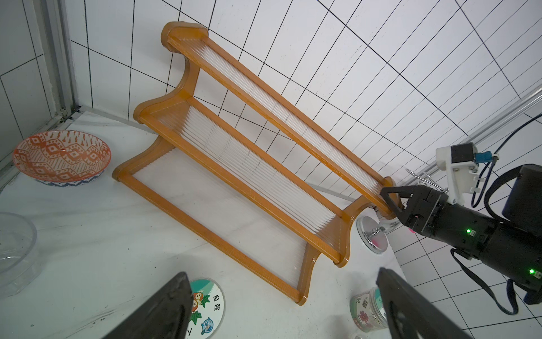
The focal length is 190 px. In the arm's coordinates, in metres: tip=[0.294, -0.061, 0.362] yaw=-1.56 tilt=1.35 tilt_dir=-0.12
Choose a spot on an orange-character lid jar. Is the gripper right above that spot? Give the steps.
Orange-character lid jar: at (205, 308)
Going straight down, the gripper lands: below the picture
Error right in the picture ≈ 0.028 m
Error up in the picture ≈ 0.048 m
Picture right, in the arm's axes = (cos(yaw), sin(yaw)) = (cos(-1.56), sin(-1.56)) = (0.011, -1.000)
Picture up, in the arm's axes = (-sin(yaw), cos(yaw)) = (1.000, 0.011)
Move = error right × picture right + error up × picture up = 0.028 × (0.011, -1.000) + 0.048 × (1.000, 0.011) = (0.048, -0.027) m
Goal = tip + move = (0.294, -0.061) + (0.048, -0.027) = (0.342, -0.088) m
Distance to move = √(0.048² + (-0.027)²) = 0.055 m
Lined up (within 0.02 m)? 0.055 ≥ 0.02, so no
